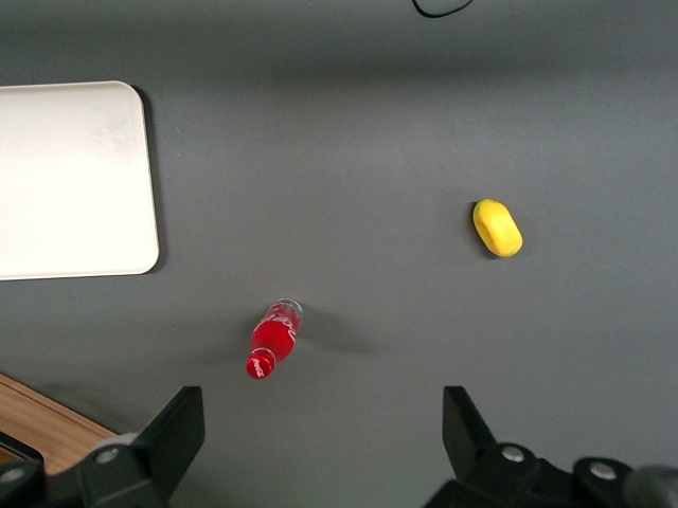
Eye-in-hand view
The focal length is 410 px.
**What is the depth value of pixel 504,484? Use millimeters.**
Looks like 85 millimeters.

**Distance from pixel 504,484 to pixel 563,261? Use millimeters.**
Around 592 millimeters.

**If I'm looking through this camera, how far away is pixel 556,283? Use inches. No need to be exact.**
That's 24 inches.

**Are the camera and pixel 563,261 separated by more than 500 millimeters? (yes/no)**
Yes.

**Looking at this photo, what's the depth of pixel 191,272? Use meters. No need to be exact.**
Estimated at 0.60 meters.

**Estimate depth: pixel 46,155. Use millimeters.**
Its depth is about 577 millimeters.

